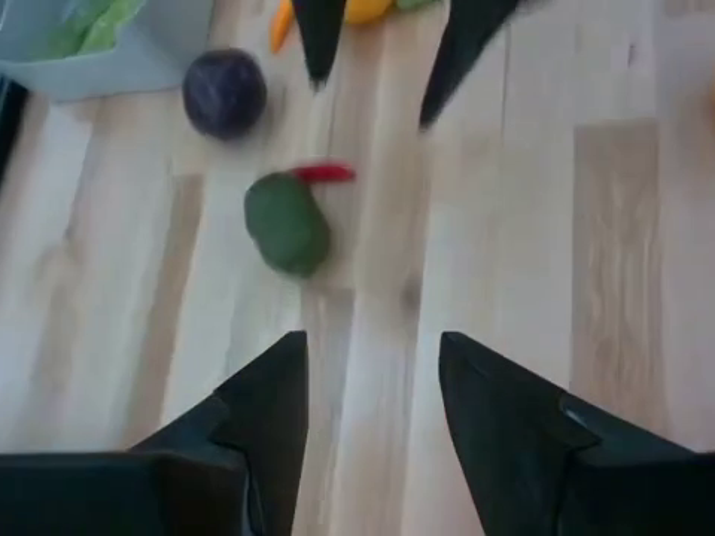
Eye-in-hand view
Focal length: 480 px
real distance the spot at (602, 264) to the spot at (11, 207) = 48.5cm
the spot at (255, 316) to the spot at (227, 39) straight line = 24.6cm
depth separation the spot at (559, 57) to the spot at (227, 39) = 8.0cm
